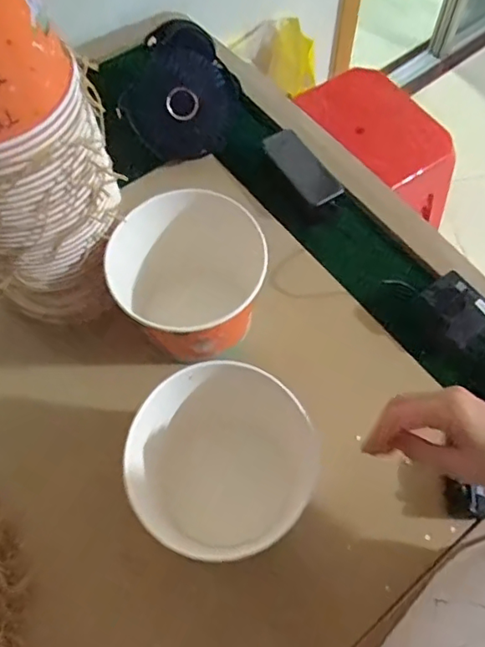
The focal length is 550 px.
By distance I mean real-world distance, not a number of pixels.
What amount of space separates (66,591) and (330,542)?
0.875 feet

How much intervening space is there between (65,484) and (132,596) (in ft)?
0.435

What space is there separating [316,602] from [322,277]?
370 millimetres

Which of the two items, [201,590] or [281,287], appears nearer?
[201,590]

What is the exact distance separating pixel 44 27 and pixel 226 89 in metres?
0.380

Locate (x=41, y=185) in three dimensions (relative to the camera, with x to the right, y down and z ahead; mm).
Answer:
(-169, -116, 475)

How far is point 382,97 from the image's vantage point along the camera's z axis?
103.8 centimetres

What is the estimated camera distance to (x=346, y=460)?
1.984 feet

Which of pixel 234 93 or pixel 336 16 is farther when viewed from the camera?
pixel 336 16

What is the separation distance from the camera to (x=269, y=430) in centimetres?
60.3

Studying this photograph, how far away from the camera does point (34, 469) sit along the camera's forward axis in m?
0.599

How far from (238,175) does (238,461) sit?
396 millimetres

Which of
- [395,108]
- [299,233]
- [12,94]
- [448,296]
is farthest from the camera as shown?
[395,108]

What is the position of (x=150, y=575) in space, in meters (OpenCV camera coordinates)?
(-0.095, 0.261, 0.589)

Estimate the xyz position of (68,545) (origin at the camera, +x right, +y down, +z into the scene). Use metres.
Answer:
(-0.176, 0.224, 0.580)

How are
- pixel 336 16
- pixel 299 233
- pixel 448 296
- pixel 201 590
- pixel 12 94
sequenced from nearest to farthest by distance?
1. pixel 12 94
2. pixel 201 590
3. pixel 448 296
4. pixel 299 233
5. pixel 336 16

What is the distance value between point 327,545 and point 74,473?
0.277 metres

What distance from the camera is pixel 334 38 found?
165.0 cm

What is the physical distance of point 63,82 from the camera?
0.444m

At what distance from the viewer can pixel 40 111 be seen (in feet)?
1.414

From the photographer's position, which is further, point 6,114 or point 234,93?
point 234,93

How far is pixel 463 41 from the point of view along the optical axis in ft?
6.397

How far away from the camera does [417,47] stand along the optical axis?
6.705 feet
